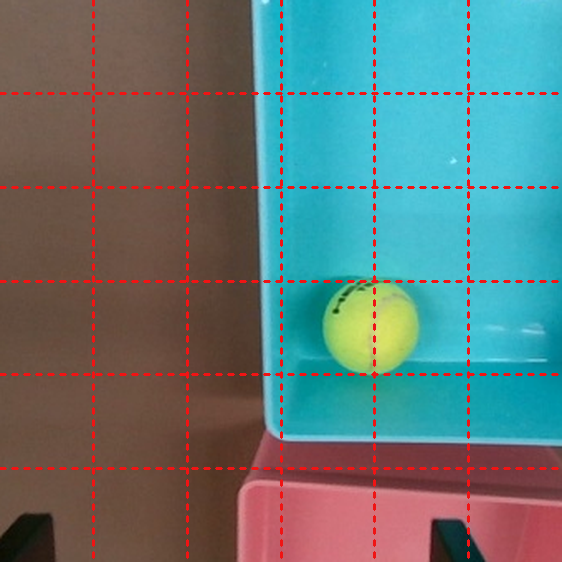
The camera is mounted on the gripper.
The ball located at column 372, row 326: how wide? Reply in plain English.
Around 6.5 cm, I'd say.
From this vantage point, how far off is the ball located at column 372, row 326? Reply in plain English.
It's 42.1 cm away.
